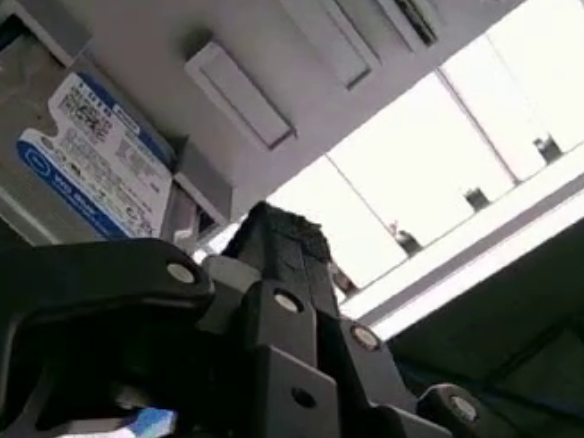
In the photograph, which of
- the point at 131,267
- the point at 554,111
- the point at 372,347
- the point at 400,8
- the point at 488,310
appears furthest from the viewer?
the point at 488,310

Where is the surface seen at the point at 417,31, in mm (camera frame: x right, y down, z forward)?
(48, -73, 291)

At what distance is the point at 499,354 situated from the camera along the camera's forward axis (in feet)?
4.492

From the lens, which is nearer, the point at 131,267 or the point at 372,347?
the point at 131,267

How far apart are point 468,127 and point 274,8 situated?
4.23 inches

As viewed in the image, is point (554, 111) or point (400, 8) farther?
point (554, 111)

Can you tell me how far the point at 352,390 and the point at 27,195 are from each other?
126 millimetres

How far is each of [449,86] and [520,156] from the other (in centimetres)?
5.0

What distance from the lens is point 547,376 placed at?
55.24 inches

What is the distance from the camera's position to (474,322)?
4.375 feet

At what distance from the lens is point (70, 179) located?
0.224 m

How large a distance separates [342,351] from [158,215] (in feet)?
0.520

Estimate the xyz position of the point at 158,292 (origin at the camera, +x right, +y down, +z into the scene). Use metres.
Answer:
(-0.020, 0.011, 0.103)

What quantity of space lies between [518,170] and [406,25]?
10.5 centimetres

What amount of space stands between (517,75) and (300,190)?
0.360ft

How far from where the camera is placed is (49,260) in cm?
9.6

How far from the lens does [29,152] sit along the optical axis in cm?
21.3

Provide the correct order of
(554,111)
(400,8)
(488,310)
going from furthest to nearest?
(488,310) > (554,111) > (400,8)

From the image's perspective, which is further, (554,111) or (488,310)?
(488,310)

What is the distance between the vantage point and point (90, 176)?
23.8 cm

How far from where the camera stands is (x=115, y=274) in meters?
0.101

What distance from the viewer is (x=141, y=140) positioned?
29.8cm

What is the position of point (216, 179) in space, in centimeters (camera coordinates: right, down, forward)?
(-3.5, -1.8, 32.7)
